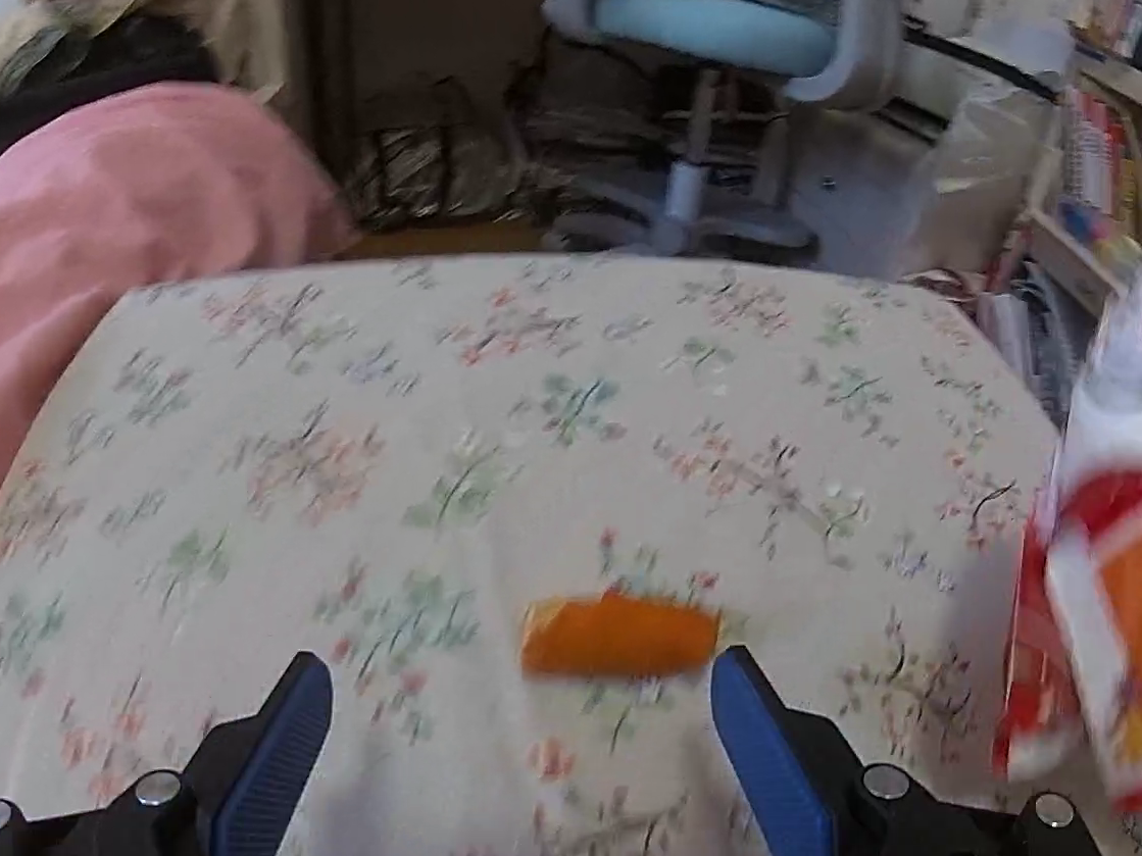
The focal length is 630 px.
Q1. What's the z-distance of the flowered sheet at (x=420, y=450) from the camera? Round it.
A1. roughly 0.22 m

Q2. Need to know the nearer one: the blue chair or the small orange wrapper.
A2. the small orange wrapper

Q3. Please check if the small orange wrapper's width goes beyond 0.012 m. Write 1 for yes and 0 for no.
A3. 1

